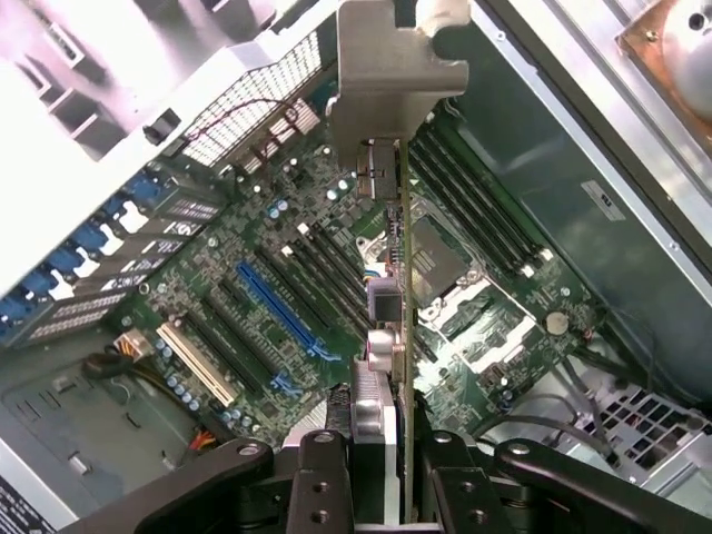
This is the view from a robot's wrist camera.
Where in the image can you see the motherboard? column 245, row 278
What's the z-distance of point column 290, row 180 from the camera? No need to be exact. around 36 cm
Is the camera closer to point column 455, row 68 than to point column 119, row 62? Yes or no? yes
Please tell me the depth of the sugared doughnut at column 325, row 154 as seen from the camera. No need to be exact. not in frame
